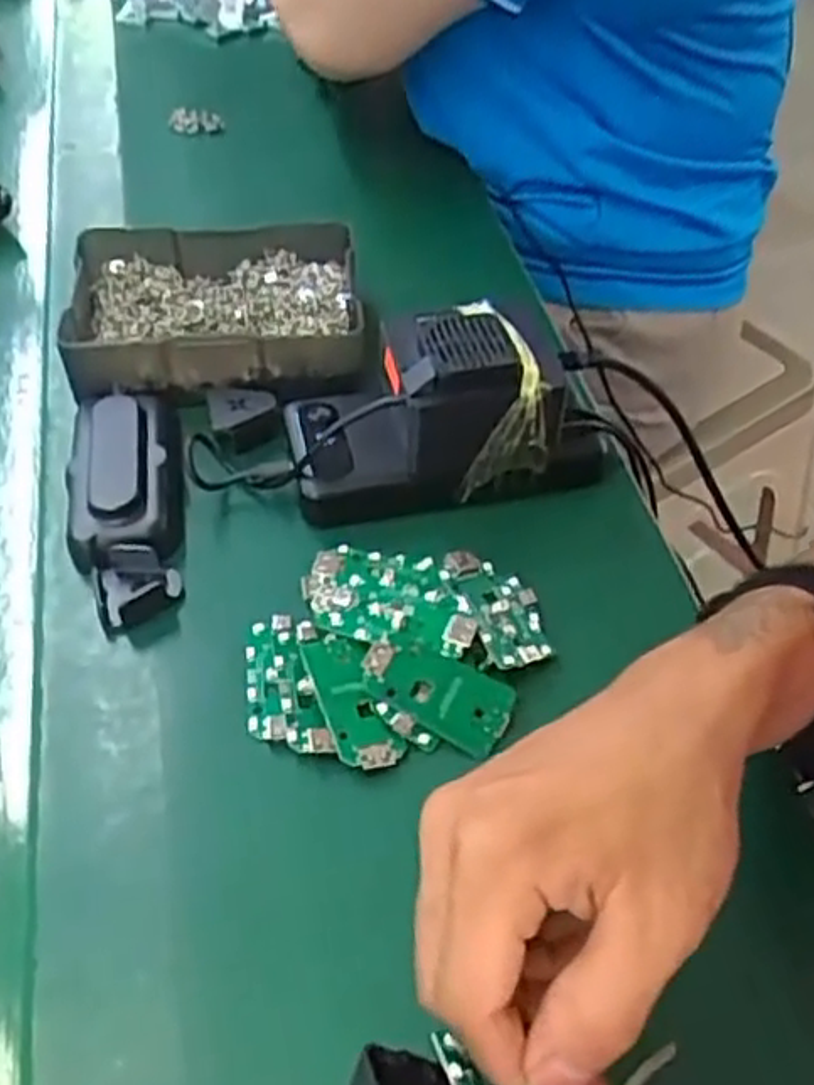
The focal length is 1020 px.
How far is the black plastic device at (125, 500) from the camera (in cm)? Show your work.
Opposite edges: (121, 392), (121, 634)
True size ≈ 11.8 cm
Size in pixels = 634 - 392 = 242 px
Distance = focal length · true size / size in pixels = 1020 · 11.8 / 242 = 49.7 cm
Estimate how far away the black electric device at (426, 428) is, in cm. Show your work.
Opposite edges: (297, 489), (603, 440)
True size ≈ 15.0 cm
Size in pixels = √((603 - 297)² + (489 - 440)²) = 310 px
Distance = focal length · true size / size in pixels = 1020 · 15.0 / 310 = 49.4 cm
